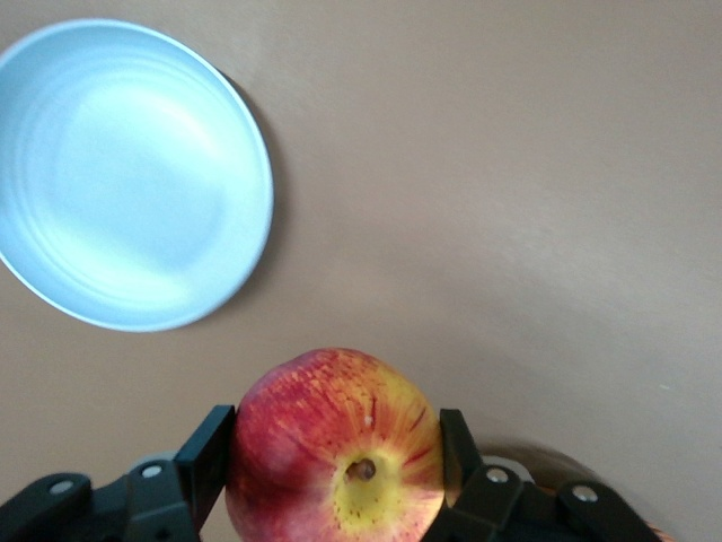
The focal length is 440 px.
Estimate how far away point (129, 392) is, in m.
0.349
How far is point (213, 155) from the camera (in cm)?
29.3
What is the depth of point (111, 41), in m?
0.271
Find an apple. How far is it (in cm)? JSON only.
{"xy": [336, 456], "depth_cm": 11.9}
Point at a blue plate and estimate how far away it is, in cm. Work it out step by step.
Position in the image: (137, 185)
Edge pixels: (136, 26), (136, 330)
Size in pixels = 330 − 26 = 304 px
True size ≈ 19.8 cm
Depth = focal length × true size / size in pixels = 440 × 19.8 / 304 = 28.7 cm
